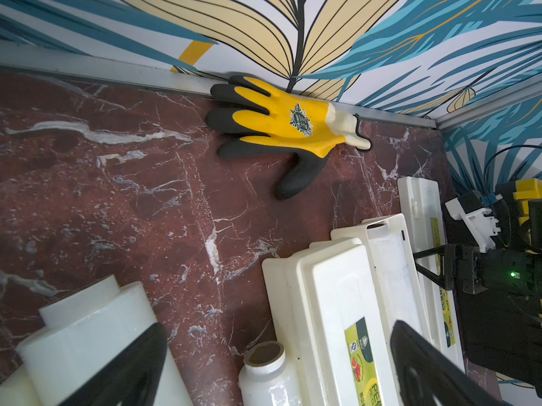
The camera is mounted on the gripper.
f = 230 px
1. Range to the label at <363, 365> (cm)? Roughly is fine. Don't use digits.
Twenty centimetres.
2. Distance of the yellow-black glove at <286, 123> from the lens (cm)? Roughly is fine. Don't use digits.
Twenty-nine centimetres.
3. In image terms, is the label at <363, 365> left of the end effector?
No.
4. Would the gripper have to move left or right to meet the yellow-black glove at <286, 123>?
Right.
